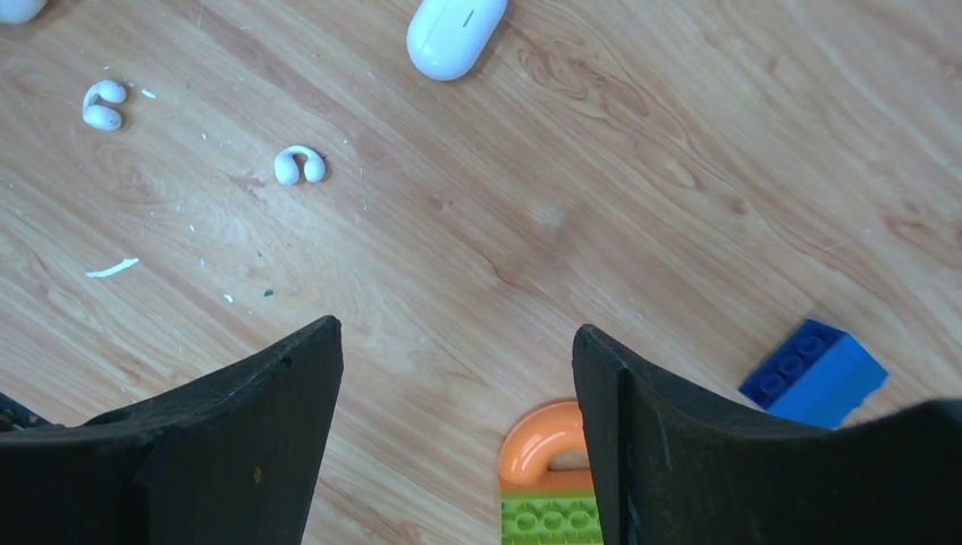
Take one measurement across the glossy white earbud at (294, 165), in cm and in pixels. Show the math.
Actual size: about 2.7 cm
Opposite edges: (275, 165), (325, 165)
Apparent size = 325 - 275 = 50 px
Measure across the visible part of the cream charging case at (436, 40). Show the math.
Actual size: about 4.4 cm
Opposite edges: (406, 40), (488, 40)
Apparent size = 488 - 406 = 82 px
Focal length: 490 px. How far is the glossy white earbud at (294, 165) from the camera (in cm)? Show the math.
Distance = focal length * actual size / apparent size = 490 * 2.7 / 50 = 26.5 cm
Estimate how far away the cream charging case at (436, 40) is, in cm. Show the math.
Distance = focal length * actual size / apparent size = 490 * 4.4 / 82 = 26.3 cm
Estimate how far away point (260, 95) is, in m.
0.280
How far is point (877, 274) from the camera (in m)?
0.303
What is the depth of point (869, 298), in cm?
30.5
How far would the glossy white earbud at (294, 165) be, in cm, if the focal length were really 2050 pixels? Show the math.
Distance = focal length * actual size / apparent size = 2050 * 2.7 / 50 = 110.7 cm
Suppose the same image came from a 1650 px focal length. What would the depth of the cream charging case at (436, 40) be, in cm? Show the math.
Distance = focal length * actual size / apparent size = 1650 * 4.4 / 82 = 88.5 cm
